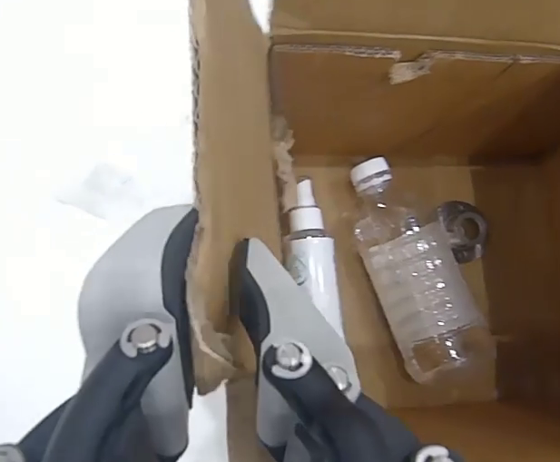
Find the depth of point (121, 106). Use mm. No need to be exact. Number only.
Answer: 371
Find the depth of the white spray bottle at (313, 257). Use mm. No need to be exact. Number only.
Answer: 337
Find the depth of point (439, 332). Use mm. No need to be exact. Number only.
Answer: 337
